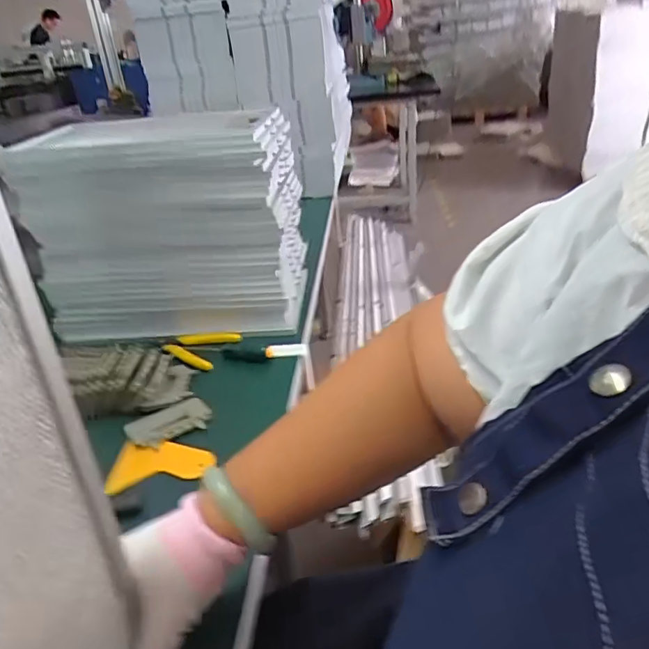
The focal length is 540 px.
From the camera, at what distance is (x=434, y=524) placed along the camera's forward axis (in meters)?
0.243

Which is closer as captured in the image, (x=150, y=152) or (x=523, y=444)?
(x=523, y=444)

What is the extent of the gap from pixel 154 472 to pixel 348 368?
0.871ft

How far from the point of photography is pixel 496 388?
0.916 feet

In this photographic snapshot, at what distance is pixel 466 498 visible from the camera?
24.3 cm

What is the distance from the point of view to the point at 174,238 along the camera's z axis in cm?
70.5

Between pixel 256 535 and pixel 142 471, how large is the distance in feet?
0.696

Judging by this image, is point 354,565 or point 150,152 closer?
point 150,152

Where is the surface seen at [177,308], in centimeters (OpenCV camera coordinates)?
(-20.1, -2.2, 73.7)

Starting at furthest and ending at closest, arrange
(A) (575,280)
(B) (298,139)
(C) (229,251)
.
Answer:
1. (B) (298,139)
2. (C) (229,251)
3. (A) (575,280)

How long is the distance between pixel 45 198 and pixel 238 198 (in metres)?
0.259

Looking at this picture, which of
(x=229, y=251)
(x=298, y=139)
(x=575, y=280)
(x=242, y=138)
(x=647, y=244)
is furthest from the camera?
(x=298, y=139)

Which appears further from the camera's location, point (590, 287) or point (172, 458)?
point (172, 458)

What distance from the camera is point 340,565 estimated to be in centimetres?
74.0

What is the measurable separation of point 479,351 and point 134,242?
55.7 centimetres

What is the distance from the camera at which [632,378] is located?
0.197 m

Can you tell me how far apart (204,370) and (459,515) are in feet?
1.597

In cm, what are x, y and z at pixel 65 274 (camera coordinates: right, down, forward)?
(-35.5, -6.8, 73.6)

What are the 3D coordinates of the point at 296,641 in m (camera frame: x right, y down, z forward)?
(-0.026, 0.299, 0.507)

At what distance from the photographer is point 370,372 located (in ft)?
1.243

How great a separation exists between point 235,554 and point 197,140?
469mm

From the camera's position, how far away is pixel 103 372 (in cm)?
61.4

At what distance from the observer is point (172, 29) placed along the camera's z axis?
949mm
